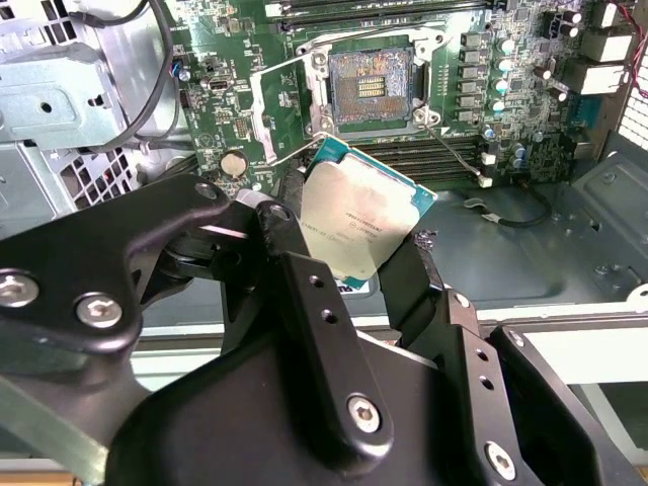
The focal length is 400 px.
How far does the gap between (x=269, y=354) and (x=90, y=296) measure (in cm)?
3.1

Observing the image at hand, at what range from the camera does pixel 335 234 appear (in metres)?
0.148

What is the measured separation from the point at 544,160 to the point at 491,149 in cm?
5.7

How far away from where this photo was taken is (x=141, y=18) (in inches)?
11.05

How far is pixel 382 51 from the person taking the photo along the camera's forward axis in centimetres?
27.5

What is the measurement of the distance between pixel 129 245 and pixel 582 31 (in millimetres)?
316

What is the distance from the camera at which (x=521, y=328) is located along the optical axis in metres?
0.220

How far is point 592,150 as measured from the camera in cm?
29.0

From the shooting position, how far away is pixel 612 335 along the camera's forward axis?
0.725 feet

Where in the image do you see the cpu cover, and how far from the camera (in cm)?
(276,110), 30.4 cm

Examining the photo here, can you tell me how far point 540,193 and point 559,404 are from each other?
0.844 ft

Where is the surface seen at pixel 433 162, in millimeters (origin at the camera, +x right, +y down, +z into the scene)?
(90, -64, 325)

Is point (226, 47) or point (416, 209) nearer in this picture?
point (416, 209)

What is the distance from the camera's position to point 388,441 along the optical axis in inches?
2.39

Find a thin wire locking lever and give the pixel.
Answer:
(468, 164)

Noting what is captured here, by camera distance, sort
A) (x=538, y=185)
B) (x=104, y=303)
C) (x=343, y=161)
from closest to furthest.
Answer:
(x=104, y=303)
(x=343, y=161)
(x=538, y=185)

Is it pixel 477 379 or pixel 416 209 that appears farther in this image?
pixel 416 209

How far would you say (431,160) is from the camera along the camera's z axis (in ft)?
1.061

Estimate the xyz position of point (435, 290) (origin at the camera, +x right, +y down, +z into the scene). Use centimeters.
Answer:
(3.6, 1.6, 12.6)
